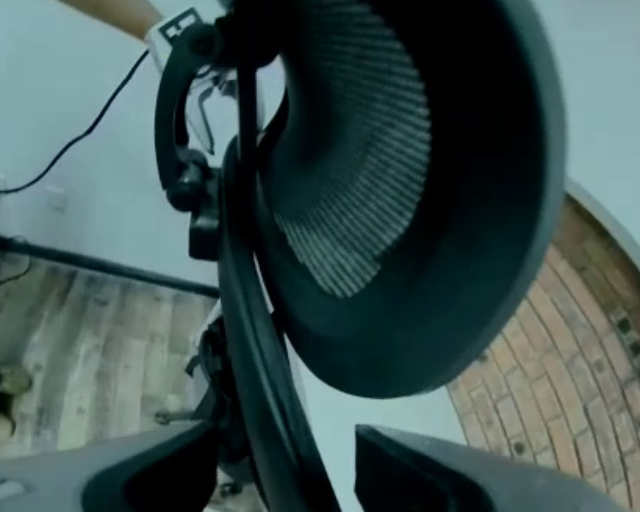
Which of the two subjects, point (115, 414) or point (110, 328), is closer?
point (115, 414)

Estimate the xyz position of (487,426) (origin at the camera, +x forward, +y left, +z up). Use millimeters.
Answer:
(660, -656, -589)

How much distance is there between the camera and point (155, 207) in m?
0.875

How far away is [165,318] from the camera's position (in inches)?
40.19

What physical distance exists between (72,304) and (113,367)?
0.382 m

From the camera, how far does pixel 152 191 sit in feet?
2.732

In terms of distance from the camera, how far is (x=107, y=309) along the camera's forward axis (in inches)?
32.98

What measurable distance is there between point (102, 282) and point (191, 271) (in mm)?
484

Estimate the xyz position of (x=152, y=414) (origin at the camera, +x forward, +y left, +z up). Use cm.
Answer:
(67.2, 67.6, -62.6)

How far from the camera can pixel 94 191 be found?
712 millimetres

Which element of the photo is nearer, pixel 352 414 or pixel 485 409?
pixel 352 414

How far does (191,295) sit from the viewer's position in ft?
4.032

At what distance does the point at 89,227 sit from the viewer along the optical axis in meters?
0.779

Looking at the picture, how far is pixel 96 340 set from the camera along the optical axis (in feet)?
2.334

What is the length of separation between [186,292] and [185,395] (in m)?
0.606

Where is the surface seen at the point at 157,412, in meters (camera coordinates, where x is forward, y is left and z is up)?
(0.690, 0.665, -0.628)

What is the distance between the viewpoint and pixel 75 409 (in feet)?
1.568

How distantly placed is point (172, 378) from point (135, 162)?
0.934 m

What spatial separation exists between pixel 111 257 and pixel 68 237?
9.36 inches

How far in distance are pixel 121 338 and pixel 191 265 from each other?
51.0 cm
